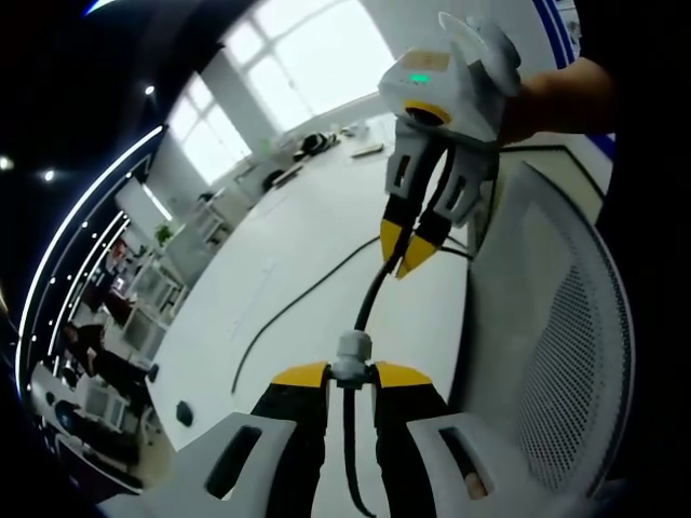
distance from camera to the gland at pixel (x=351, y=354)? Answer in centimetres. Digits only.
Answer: 11.6
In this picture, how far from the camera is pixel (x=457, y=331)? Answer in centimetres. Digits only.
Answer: 32.6
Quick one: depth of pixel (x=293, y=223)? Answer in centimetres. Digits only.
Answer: 85.7
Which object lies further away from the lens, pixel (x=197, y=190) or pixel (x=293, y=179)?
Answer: pixel (x=197, y=190)
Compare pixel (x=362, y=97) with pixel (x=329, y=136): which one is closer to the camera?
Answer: pixel (x=329, y=136)
